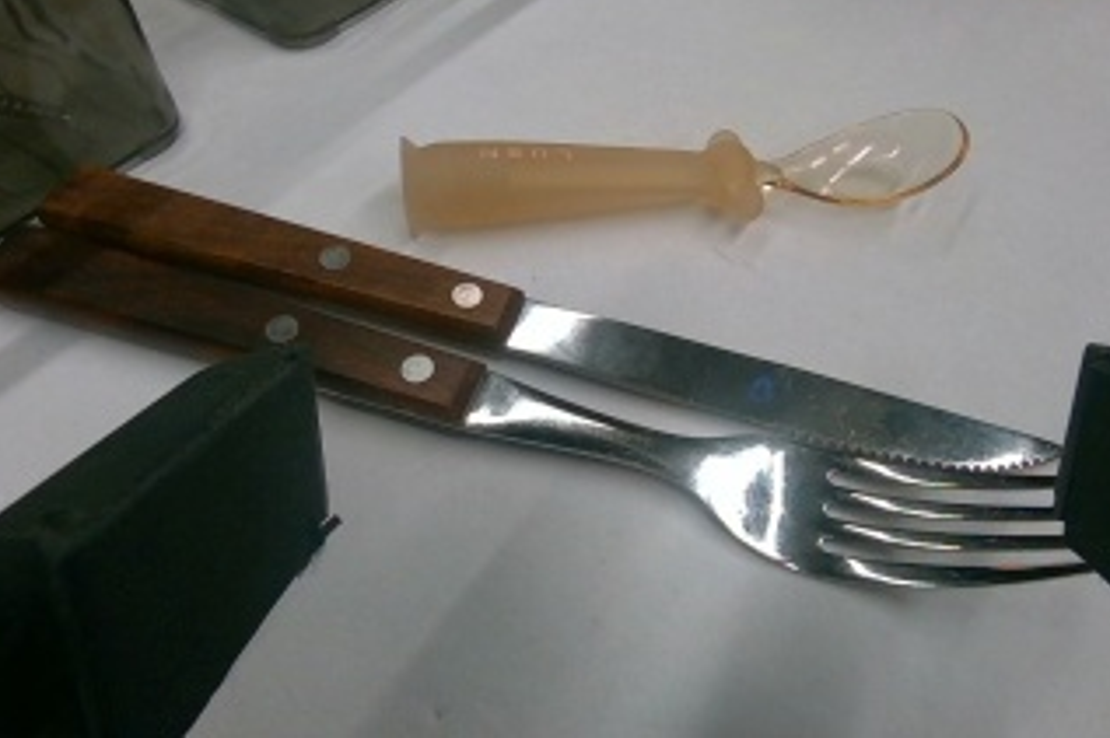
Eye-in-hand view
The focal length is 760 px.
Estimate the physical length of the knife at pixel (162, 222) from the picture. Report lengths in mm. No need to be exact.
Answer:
193 mm
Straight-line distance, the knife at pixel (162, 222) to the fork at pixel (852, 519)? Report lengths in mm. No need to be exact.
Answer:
141 mm
